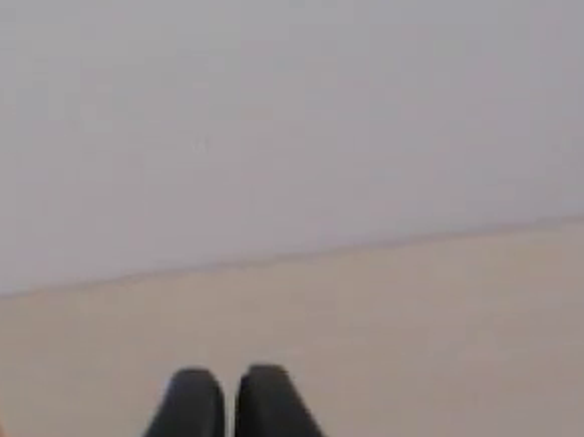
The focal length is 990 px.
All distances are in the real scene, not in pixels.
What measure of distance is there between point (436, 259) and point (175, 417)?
57.3 cm

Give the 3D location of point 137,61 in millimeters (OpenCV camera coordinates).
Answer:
(-94, -96, 597)

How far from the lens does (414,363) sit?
0.576 m

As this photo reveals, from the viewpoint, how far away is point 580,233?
0.672 meters

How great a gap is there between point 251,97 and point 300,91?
0.030m

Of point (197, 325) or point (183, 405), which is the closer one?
point (183, 405)

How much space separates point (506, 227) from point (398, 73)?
0.143 m

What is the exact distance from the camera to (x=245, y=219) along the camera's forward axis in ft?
2.187

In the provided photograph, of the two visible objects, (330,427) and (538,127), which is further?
(538,127)

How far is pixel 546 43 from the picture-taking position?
2.006ft

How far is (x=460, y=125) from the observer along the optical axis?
2.093 ft

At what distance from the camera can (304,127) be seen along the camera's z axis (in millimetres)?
631

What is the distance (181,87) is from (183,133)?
3.3 centimetres

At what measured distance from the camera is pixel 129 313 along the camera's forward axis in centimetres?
65.2

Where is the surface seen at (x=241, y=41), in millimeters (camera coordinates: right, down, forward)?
(-30, -108, 595)

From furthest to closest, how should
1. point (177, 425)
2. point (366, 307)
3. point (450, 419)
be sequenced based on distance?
1. point (366, 307)
2. point (450, 419)
3. point (177, 425)

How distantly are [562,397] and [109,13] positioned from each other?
33.4cm

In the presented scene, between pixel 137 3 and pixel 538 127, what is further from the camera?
pixel 538 127

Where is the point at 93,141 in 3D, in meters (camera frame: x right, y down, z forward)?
(-0.127, -0.049, 0.625)

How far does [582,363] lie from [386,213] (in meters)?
0.169

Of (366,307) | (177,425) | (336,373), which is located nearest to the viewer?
(177,425)

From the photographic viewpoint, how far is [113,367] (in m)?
0.603

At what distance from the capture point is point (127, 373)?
1.956ft
